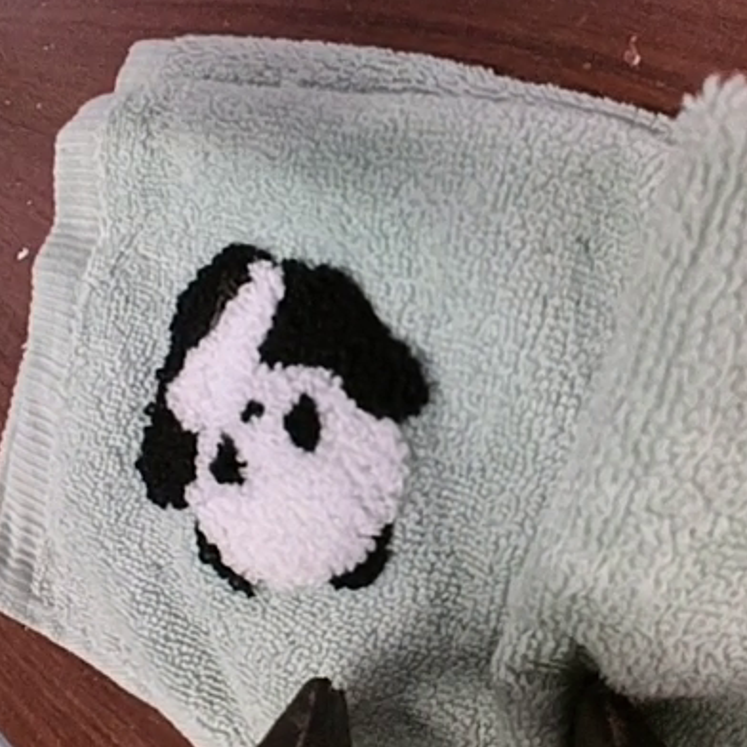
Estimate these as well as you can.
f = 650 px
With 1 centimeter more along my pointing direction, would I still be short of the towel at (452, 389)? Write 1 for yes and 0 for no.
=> 1
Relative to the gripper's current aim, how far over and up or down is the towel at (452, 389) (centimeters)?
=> Left 0.1 centimeters, then up 4.4 centimeters.
